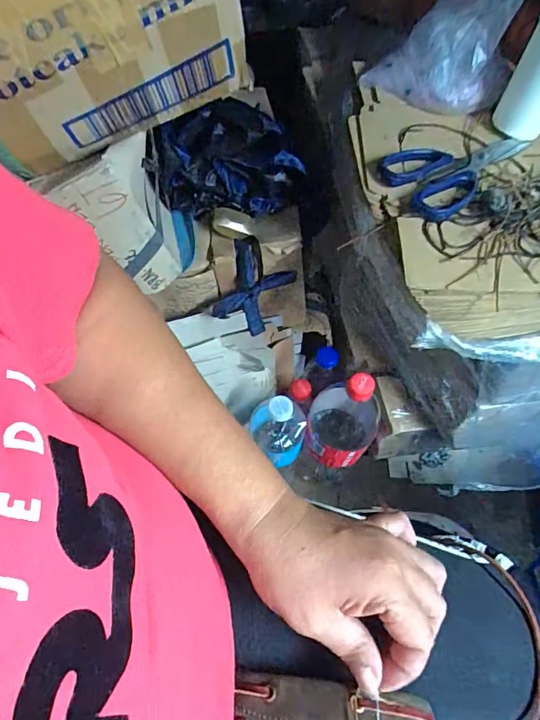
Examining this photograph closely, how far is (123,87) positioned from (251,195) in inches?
8.23

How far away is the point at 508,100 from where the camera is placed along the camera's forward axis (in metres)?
0.495

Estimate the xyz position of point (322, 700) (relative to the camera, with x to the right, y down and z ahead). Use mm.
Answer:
(29, 193, 248)

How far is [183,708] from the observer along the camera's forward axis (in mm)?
186

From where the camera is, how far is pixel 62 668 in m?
0.130

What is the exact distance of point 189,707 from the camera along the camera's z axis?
0.190m

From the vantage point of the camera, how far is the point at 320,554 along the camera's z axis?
241 millimetres

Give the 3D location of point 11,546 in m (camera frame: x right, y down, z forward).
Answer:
(-0.079, 0.057, 0.128)

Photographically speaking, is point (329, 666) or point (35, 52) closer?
point (329, 666)

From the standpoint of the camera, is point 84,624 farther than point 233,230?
No

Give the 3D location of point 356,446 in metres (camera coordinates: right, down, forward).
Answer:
(0.111, 0.119, 0.615)

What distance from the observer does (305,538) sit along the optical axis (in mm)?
248

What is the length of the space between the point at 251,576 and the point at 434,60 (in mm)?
527

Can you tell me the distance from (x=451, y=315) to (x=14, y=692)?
40.6cm

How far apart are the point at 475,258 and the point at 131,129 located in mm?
340

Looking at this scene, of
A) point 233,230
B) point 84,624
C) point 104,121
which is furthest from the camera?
point 233,230

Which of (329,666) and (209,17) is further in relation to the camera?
(209,17)

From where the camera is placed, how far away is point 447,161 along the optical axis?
1.584ft

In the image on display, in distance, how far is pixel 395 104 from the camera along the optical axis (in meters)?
0.537

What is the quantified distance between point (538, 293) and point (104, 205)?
0.395 metres

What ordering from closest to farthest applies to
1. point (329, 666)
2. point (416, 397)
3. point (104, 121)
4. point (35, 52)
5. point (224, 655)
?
point (224, 655) < point (329, 666) < point (35, 52) < point (104, 121) < point (416, 397)

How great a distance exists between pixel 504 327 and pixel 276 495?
0.947 feet

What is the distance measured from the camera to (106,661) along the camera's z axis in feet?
0.485
